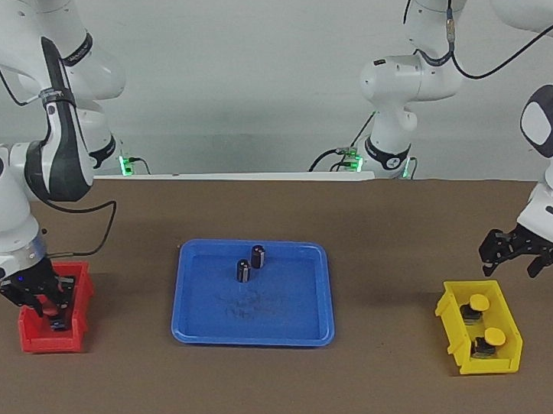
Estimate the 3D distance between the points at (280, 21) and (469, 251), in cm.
97.0
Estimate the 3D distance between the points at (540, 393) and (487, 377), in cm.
10.3
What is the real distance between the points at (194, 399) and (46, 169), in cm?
48.7
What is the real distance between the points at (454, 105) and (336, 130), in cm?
45.8
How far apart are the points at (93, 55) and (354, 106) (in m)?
1.093
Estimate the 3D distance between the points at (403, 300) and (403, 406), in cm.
24.2
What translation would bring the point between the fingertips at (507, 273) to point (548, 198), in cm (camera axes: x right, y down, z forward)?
-4.3, -10.7, -17.7
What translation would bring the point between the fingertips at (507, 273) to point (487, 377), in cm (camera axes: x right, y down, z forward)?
0.5, 20.7, 7.7
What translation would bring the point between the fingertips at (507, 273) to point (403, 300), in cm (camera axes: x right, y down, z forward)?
-12.3, 6.2, 18.5
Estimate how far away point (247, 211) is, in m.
1.177
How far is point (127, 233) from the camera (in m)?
1.133
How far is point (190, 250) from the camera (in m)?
1.083
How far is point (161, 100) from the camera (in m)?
1.758
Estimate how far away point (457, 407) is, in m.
0.891
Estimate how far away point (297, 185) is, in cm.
123.7
